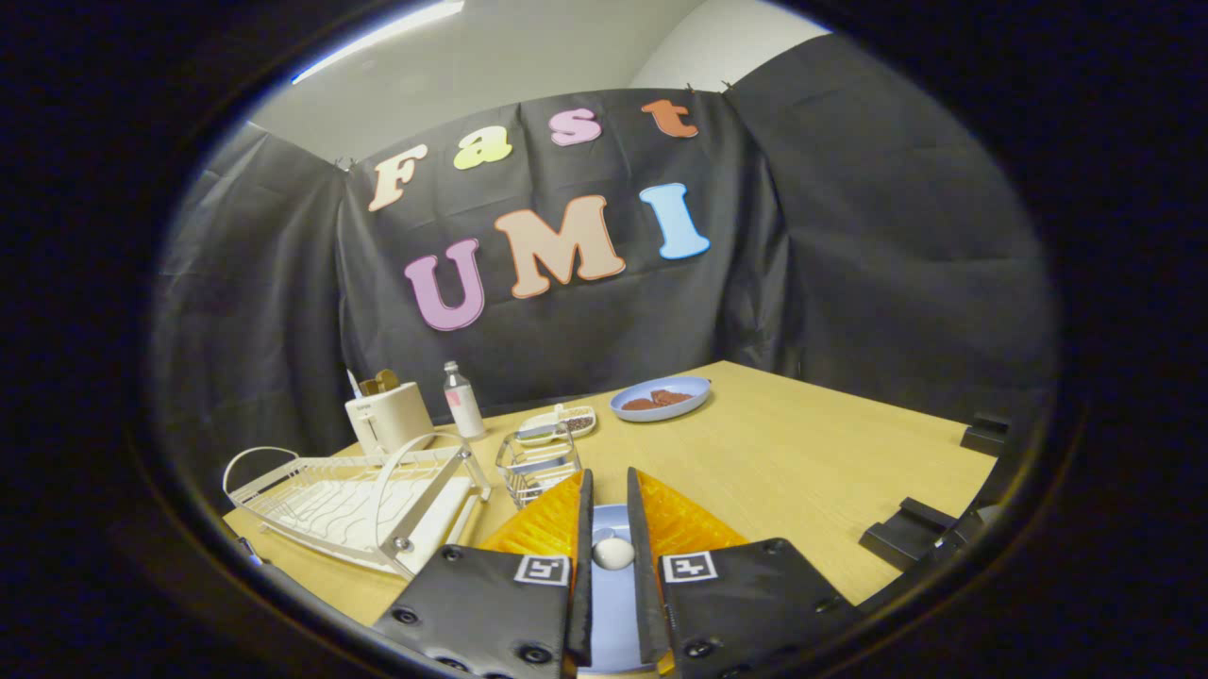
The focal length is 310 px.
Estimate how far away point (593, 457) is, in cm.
42.6
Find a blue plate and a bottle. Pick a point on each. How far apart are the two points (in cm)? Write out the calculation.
Blue plate: at (685, 385), depth ≈ 65.1 cm
Bottle: at (459, 392), depth ≈ 60.0 cm
Difference across the image ≈ 48.7 cm
Depth difference = 65.1 - 60.0 = 5.1 cm
Total distance = sqrt(difference across the image^2 + depth difference^2) = sqrt(48.7^2 + 5.1^2) = 49.0 cm
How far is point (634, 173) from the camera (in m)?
0.906
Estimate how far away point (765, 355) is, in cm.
90.3
